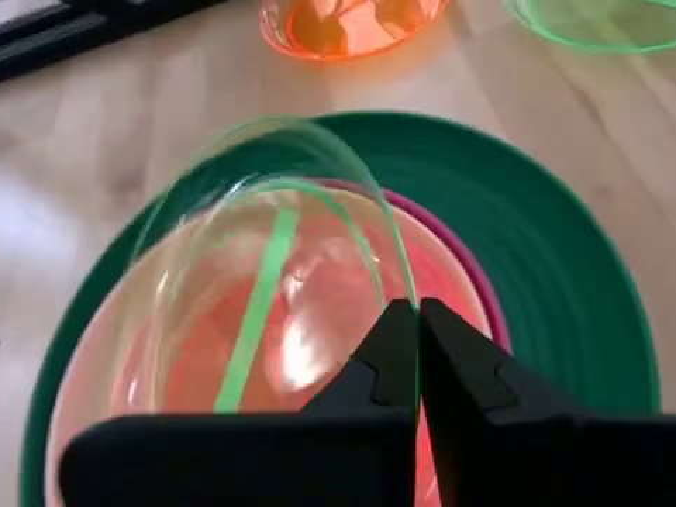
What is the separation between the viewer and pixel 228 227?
209 mm

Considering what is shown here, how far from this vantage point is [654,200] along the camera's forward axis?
21.4 cm

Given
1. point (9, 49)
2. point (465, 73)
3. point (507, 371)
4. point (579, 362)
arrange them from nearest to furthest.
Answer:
point (507, 371), point (579, 362), point (465, 73), point (9, 49)

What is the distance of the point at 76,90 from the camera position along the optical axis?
432 mm

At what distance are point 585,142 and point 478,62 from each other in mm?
98

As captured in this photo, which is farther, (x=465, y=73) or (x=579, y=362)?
(x=465, y=73)

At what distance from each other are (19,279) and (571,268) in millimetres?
338

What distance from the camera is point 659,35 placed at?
26.3 cm

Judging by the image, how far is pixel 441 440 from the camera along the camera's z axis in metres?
0.081

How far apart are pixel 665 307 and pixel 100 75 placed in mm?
478

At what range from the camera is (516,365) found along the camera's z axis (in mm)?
70

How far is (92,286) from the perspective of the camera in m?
0.233

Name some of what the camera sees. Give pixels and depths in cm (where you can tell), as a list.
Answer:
- dark green plate (554, 268): 17.9 cm
- pink plate (203, 380): 19.6 cm
- magenta plate (462, 261): 17.6 cm
- neon green plate (265, 268)

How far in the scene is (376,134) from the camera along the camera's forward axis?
232 millimetres

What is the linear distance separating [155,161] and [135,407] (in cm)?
20.1

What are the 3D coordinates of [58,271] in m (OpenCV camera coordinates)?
(-0.183, 0.012, 0.311)

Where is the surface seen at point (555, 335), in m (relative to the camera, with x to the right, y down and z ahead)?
(0.085, 0.032, 0.171)

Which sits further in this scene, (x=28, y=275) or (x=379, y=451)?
(x=28, y=275)
